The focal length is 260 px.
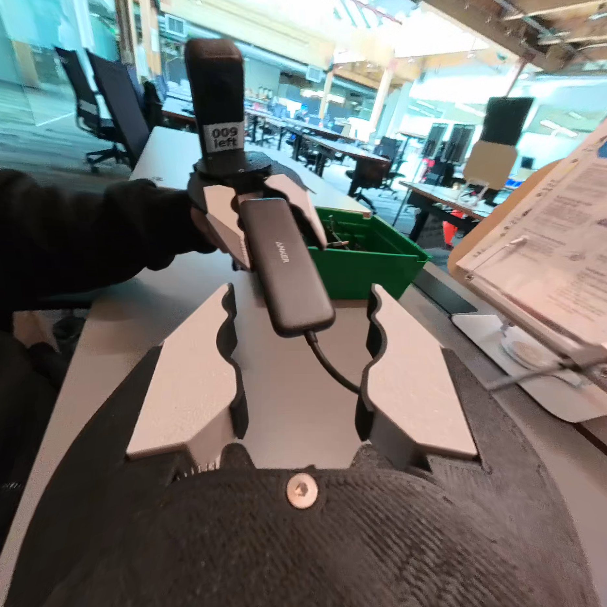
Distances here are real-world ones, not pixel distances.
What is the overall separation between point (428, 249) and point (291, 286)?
132.71 inches

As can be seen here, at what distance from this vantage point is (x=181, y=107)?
9.203 ft

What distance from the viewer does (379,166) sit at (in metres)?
3.58

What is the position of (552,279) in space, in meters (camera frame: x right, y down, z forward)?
(0.336, -0.032, 0.357)

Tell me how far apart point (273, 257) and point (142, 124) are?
157.3cm

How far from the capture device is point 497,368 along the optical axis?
422mm

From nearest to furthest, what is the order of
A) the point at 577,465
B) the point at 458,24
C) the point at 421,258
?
the point at 577,465 → the point at 421,258 → the point at 458,24

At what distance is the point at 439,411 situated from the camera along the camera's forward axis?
0.07 m

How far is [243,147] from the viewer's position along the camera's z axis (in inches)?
10.80

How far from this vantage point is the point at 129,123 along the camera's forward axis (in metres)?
1.08

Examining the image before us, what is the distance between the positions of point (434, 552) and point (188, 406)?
2.34 inches

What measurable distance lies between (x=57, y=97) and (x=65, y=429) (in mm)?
6597

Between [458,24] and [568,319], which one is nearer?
[568,319]

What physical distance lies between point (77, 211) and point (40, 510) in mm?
351

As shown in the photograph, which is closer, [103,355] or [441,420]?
[441,420]

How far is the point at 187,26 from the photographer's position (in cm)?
469.3

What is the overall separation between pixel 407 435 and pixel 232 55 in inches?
10.62

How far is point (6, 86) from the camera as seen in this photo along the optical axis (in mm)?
3636

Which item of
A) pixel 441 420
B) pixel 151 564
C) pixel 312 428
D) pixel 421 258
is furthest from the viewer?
pixel 421 258

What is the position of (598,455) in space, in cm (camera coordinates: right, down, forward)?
(36.2, 18.8, 32.3)

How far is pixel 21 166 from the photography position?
2.52 m

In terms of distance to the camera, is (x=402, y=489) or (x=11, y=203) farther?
(x=11, y=203)

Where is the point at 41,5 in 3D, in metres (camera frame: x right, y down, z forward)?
(-3.701, -4.218, 3.773)
